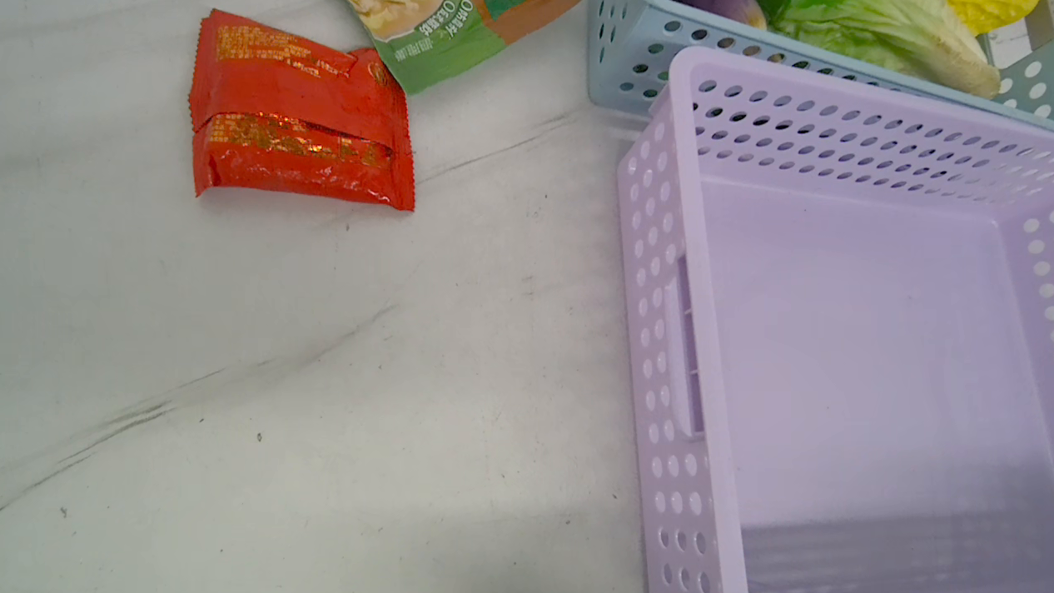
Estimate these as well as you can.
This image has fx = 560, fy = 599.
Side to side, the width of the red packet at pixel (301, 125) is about 6.9 centimeters.
